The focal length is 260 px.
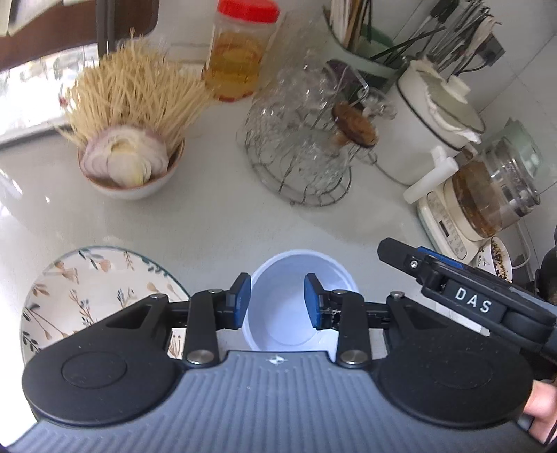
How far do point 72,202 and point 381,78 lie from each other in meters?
0.527

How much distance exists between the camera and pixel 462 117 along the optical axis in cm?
30.8

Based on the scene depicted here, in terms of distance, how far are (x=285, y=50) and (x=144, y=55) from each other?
0.238 m

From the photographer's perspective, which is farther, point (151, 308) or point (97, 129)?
point (97, 129)

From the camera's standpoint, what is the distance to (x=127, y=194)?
0.218 metres

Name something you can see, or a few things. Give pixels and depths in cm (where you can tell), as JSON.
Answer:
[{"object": "red-lidded jar", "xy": [240, 52], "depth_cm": 33.4}, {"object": "white bowl", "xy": [296, 268], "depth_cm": 26.0}, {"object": "glass kettle", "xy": [487, 195]}, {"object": "floral plate", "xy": [87, 289], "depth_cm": 18.8}, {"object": "white pot", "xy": [435, 115], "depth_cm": 31.9}]

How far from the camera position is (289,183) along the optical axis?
35.1 cm

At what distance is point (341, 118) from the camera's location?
0.794 feet

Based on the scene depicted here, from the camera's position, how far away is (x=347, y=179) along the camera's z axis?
403 millimetres

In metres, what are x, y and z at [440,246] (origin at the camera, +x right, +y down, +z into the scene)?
(0.281, 0.049, 0.387)

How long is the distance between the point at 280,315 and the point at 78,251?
21.4 centimetres

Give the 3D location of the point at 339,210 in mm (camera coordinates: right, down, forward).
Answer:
(90, -11, 372)

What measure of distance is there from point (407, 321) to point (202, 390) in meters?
0.067

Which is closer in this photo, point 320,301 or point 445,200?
point 320,301

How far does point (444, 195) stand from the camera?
17.49 inches

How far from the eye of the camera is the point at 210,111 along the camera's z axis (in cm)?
37.4

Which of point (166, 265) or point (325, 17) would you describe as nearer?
point (166, 265)

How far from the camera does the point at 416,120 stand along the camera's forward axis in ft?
1.135
